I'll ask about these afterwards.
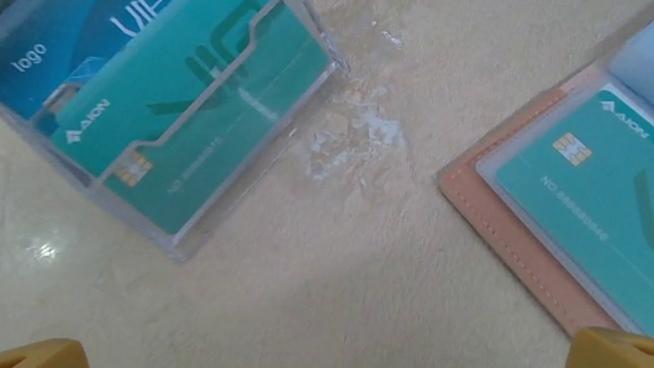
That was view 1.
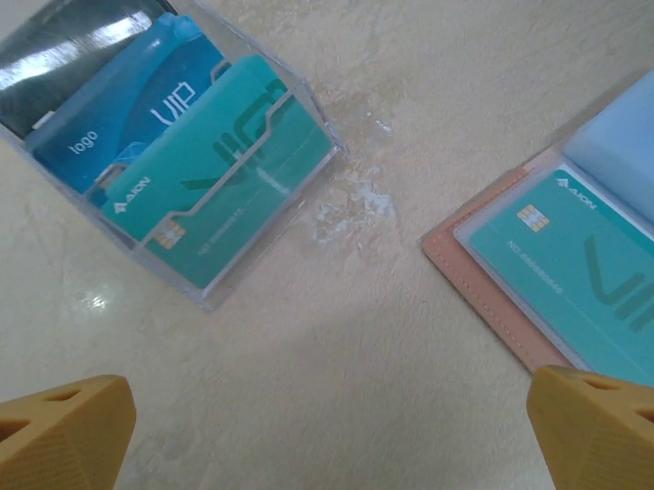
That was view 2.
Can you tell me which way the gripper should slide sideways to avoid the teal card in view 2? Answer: Left
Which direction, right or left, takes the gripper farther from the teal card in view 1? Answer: Left
